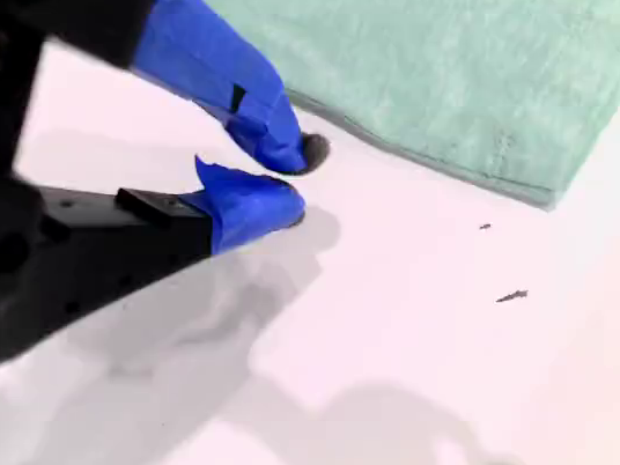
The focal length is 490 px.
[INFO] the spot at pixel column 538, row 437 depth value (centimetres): 14.0
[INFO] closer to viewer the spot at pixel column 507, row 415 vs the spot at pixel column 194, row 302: spot at pixel column 507, row 415
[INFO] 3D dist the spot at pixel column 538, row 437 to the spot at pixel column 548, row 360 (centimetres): 2.3
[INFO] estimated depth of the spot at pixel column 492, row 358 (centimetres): 14.6
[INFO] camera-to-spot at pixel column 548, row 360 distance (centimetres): 14.3
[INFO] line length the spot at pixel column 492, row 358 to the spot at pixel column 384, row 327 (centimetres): 3.3
